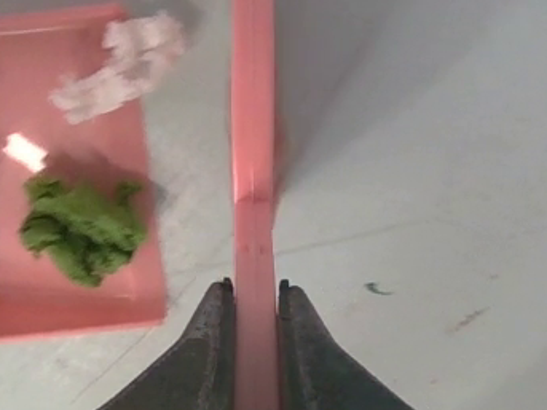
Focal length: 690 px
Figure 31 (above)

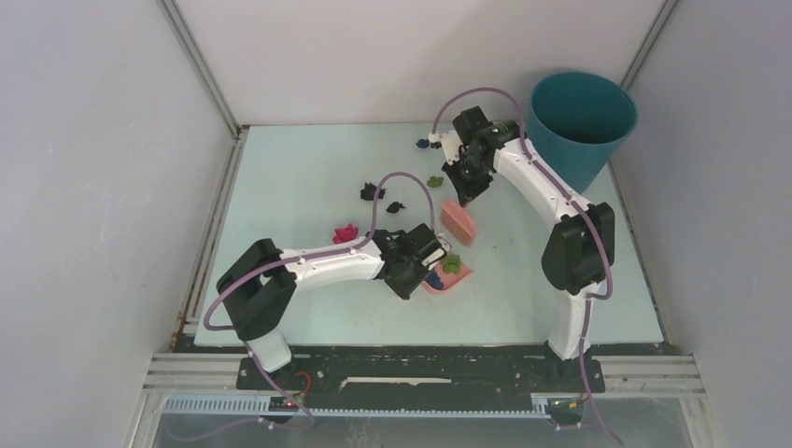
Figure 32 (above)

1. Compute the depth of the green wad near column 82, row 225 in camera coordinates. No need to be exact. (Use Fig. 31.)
Around 29cm.
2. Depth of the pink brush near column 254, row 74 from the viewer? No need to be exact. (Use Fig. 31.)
It's 16cm away.
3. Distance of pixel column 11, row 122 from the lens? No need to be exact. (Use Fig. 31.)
Roughly 28cm from the viewpoint.
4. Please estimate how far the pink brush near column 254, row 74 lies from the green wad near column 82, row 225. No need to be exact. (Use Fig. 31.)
~15cm
